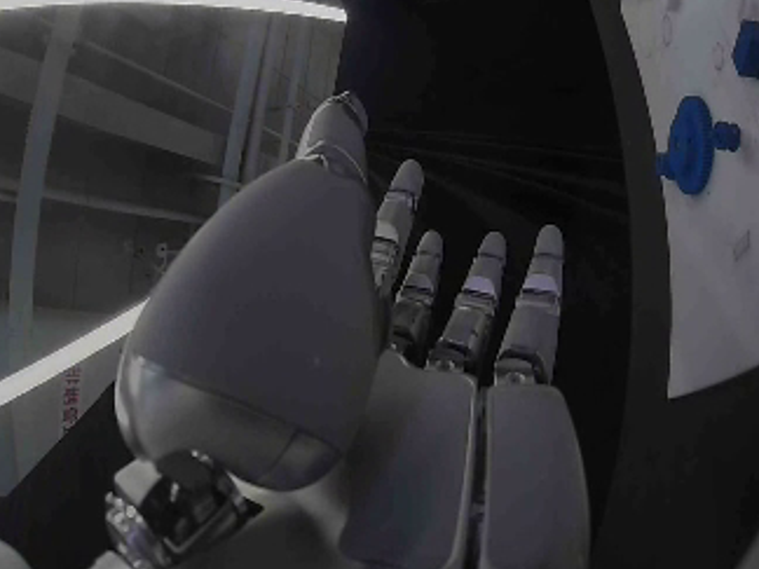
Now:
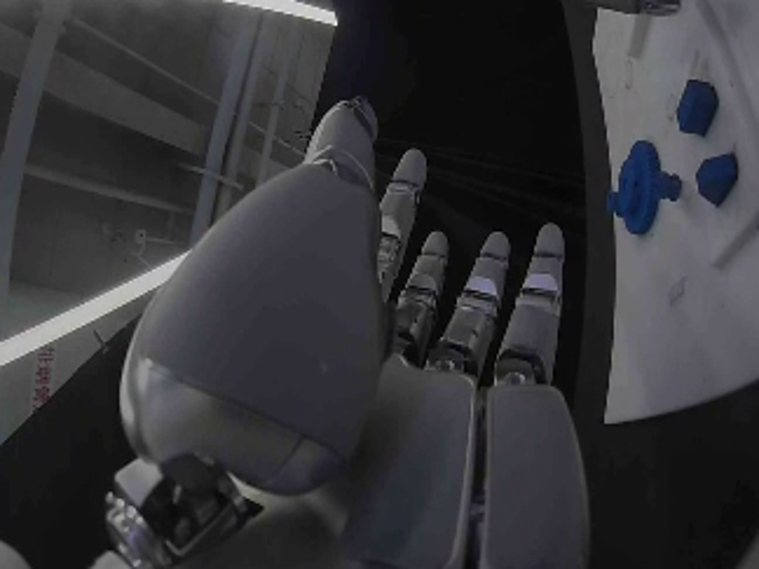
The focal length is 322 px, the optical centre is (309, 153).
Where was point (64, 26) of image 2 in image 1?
[73, 48]
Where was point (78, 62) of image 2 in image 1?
[90, 82]
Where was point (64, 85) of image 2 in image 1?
[77, 106]
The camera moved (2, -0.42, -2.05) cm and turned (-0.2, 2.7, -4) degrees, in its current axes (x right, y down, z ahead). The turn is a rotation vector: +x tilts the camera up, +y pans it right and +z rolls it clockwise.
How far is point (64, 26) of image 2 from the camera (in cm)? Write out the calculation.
Match in image 1: (73, 48)
Lens distortion: too large to triangulate
Depth by eye ≈ 197.2 cm
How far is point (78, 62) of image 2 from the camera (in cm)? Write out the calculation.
Match in image 1: (90, 82)
Lens distortion: too large to triangulate
Depth by eye ≈ 210.4 cm
